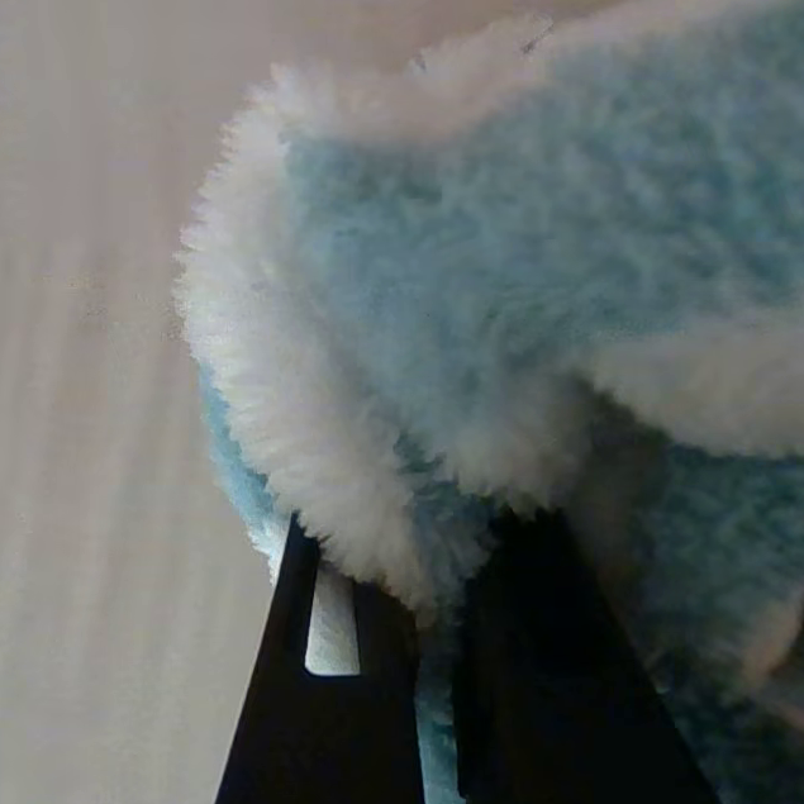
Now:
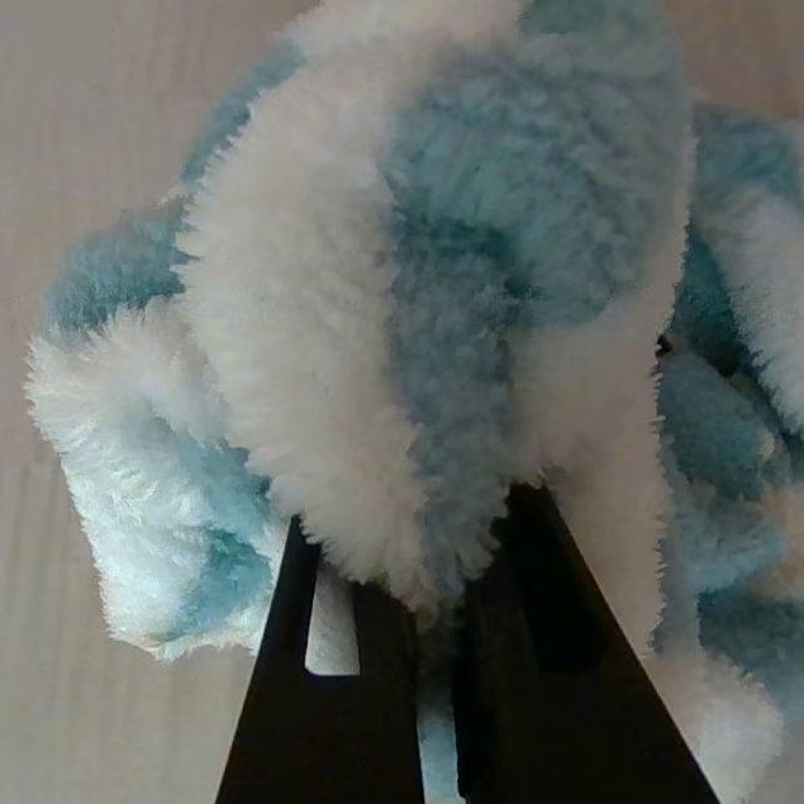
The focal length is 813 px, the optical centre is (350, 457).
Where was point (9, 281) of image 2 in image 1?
out of view
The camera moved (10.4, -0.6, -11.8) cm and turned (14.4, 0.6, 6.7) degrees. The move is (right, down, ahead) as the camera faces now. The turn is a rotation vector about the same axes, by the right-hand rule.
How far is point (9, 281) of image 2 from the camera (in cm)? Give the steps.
In image 1: out of view, so can't triangulate
Depth ≈ 30.9 cm
